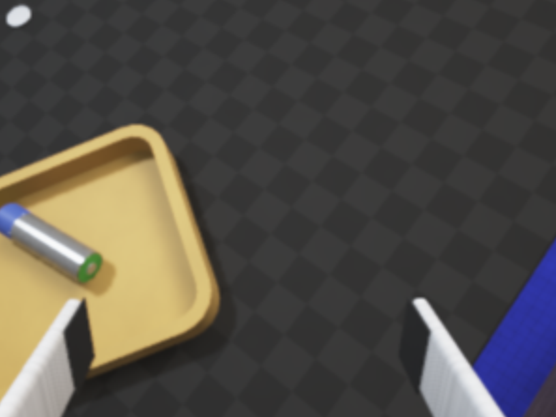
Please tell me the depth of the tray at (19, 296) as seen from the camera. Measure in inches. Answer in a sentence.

In camera coordinates, the tray at (19, 296) has a depth of 10.6 in.

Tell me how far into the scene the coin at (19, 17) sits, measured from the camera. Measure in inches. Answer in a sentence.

The coin at (19, 17) appears at a camera distance of 14.3 in.

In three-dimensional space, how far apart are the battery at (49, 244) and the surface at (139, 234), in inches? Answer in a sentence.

The distance of the battery at (49, 244) from the surface at (139, 234) is about 2.0 in.

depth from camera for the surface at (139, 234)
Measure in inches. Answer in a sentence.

The camera sees the surface at (139, 234) at a depth of 11.0 in.

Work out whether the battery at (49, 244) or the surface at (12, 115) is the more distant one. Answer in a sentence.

Looking at the battery at (49, 244) and the surface at (12, 115), the one further back is the surface at (12, 115).

